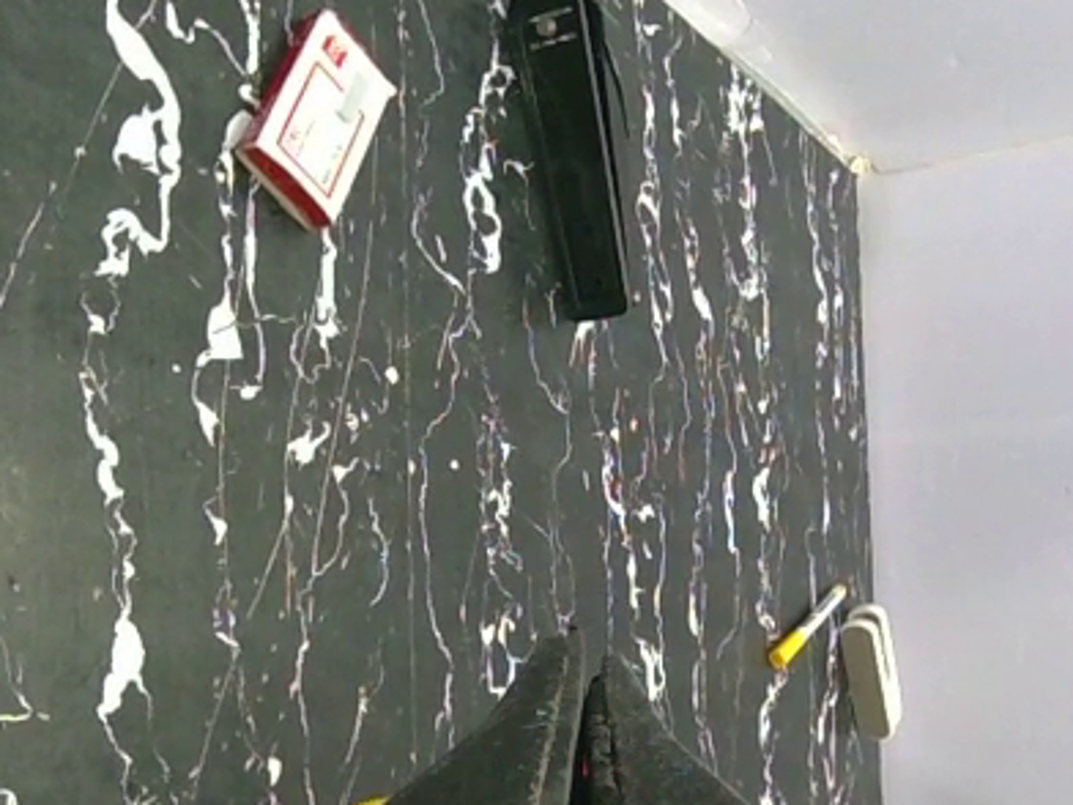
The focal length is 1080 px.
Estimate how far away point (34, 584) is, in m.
0.288
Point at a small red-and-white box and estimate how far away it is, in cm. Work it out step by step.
Pixel: (313, 119)
Edge pixels: (264, 93), (371, 142)
Size in the image = √((371 − 264)² + (142 − 93)²) = 118 px
Real size ≈ 4.3 cm
Distance from the camera = focal length × real size ÷ size in the image = 1080 × 4.3 ÷ 118 = 39.4 cm
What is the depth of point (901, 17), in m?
0.701
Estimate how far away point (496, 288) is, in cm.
47.4
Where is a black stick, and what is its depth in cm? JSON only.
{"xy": [570, 149], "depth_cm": 49.9}
